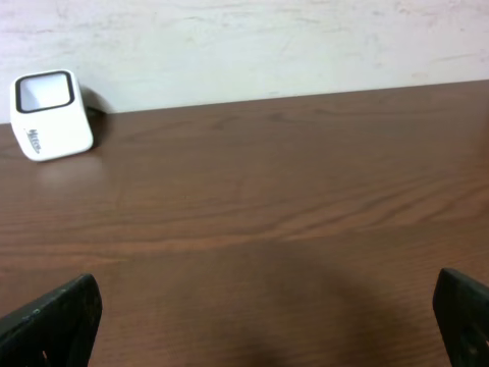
Q1. With 20 centimeters more along my pointing direction, would I still be short of the scanner at [47, 115]?
a: Yes b: No
A1. a

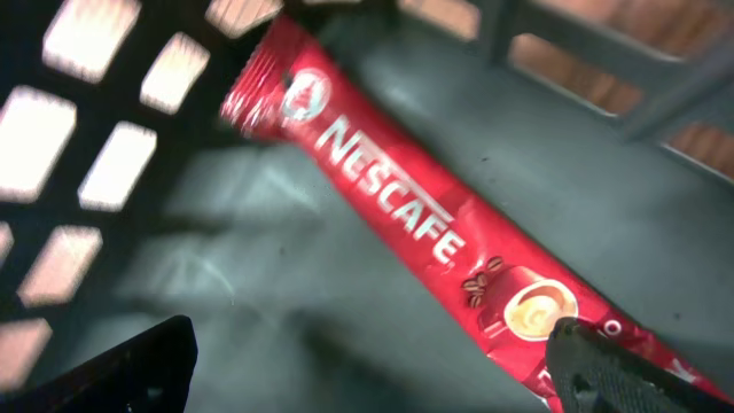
Q2. With 4.7 centimeters more along my pointing direction, would I still be short of the red Nescafe sachet at [400, 218]?
a: No b: Yes
A2. a

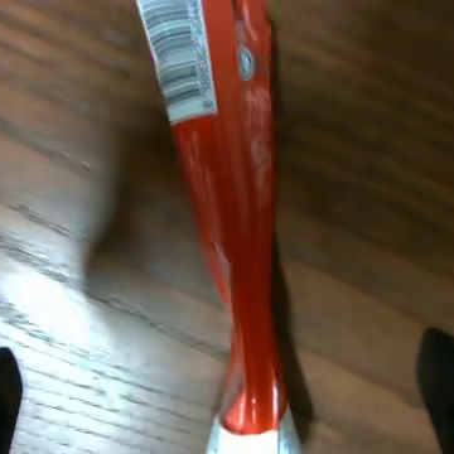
Q3. With 6.9 centimeters more along my pointing direction, would I still be short of the white barcode label at [183, 57]?
a: Yes b: No
A3. b

